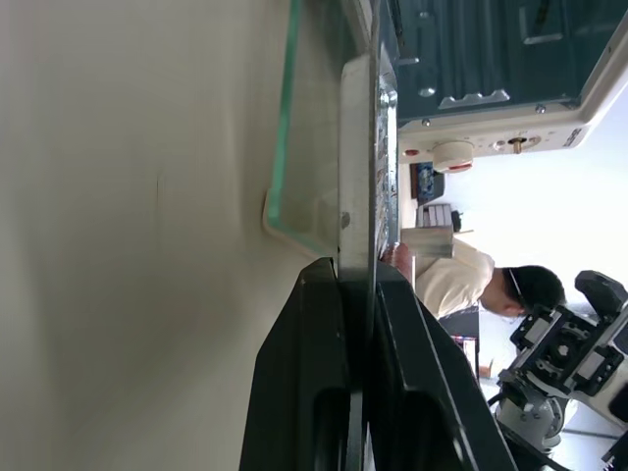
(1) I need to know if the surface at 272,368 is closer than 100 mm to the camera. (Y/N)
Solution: Y
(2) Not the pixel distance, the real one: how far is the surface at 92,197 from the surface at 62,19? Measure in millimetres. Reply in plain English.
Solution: Measured point to point, the surface at 92,197 and the surface at 62,19 are 31 mm apart.
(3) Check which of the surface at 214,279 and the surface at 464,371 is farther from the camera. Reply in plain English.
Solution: Comparing the surface at 464,371 and the surface at 214,279, the more distant object is the surface at 214,279.
